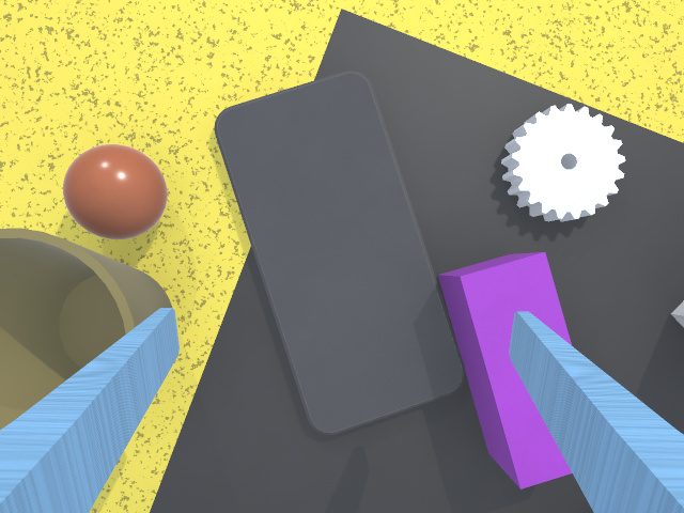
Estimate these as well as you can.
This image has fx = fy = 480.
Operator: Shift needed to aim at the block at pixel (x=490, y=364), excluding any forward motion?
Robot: Depth aside, aligning with the block at pixel (x=490, y=364) needs a move of 5.8 centimeters to the right and 3.4 centimeters down.
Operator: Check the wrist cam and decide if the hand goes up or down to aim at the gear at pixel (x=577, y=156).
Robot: In image space, the end effector points at the gear at pixel (x=577, y=156) after moving up.
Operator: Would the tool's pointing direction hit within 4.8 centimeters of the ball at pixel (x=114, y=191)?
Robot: no
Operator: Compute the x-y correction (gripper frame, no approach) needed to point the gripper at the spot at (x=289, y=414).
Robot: For the TCP to aim directly at the spot at (x=289, y=414), the required in-plane correction is 2.6 centimeters to the left and 7.3 centimeters down.
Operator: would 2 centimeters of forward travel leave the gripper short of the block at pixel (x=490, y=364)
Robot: yes
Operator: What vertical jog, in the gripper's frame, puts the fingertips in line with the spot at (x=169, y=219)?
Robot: In the eye-in-hand camera, the up/down gap between the gripper's aim and the spot at (x=169, y=219) is 1.2 centimeters up.
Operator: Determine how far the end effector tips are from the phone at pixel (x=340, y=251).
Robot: The gap from the gripper tips to the phone at pixel (x=340, y=251) is around 7.5 centimeters.
